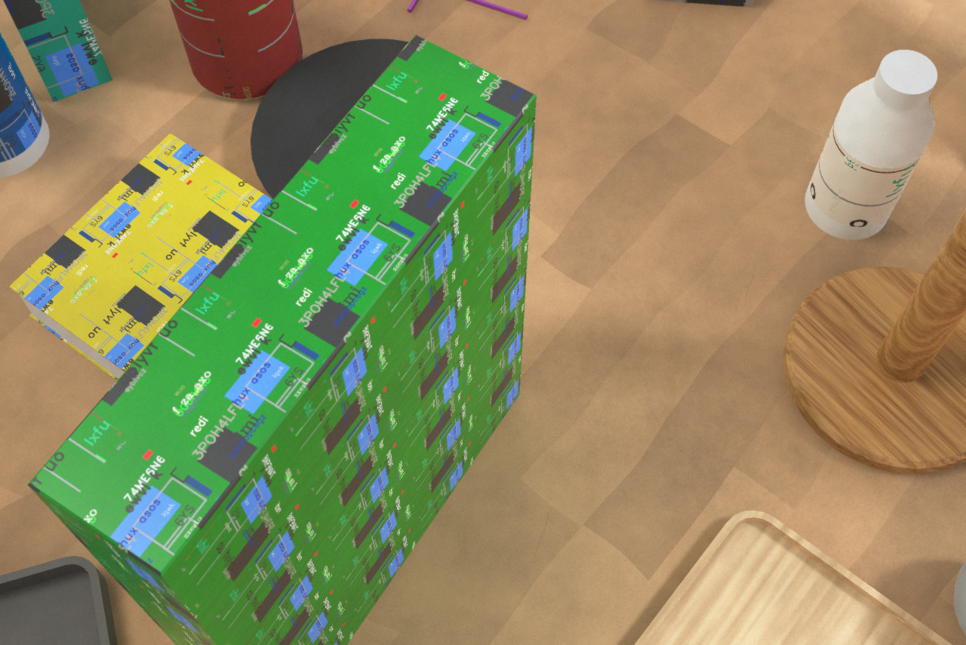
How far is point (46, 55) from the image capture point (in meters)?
0.766

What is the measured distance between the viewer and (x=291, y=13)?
2.530ft

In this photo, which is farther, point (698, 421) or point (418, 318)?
point (698, 421)

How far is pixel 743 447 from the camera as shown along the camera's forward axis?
2.254ft

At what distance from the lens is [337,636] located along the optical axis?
60.9cm

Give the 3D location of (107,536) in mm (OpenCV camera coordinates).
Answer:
(-117, 66, 383)

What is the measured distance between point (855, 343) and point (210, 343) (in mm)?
418

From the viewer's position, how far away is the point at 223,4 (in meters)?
0.719

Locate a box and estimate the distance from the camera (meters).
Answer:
(321, 374), 0.411 meters

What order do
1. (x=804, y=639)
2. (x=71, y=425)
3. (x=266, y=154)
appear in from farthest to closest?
1. (x=266, y=154)
2. (x=71, y=425)
3. (x=804, y=639)

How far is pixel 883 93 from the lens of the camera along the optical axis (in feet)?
2.146

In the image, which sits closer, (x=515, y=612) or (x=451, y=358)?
(x=451, y=358)

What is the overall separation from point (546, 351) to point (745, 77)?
0.796 feet

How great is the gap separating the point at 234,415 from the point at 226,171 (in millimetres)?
359

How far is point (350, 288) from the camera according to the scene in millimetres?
424

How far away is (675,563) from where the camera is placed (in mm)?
656

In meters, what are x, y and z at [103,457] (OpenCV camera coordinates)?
(-0.122, 0.043, 0.395)

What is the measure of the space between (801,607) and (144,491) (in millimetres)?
383
